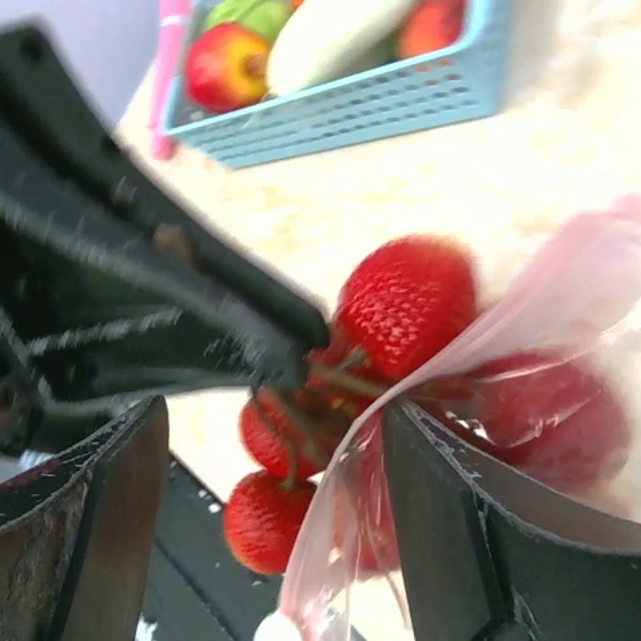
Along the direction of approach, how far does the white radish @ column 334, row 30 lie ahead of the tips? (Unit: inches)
around 13.1 in
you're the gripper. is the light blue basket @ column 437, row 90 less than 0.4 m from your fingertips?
yes
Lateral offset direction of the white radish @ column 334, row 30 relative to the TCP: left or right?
right
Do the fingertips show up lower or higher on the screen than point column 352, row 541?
higher
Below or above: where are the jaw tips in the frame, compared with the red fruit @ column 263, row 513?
above
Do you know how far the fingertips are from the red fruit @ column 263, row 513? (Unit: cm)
around 5.8 cm
